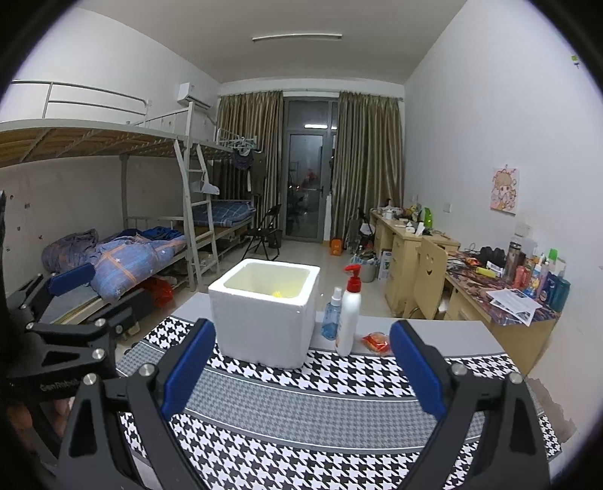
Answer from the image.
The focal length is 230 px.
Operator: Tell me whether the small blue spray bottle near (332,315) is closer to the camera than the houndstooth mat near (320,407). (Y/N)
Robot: N.
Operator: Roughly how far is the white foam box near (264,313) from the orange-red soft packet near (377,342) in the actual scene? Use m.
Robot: Approximately 0.27m.
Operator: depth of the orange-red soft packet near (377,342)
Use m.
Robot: Approximately 0.48m.
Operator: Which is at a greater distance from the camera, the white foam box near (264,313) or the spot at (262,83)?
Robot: The spot at (262,83).
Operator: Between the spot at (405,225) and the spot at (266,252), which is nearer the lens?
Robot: The spot at (405,225).
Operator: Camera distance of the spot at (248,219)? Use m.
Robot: Approximately 3.64m.
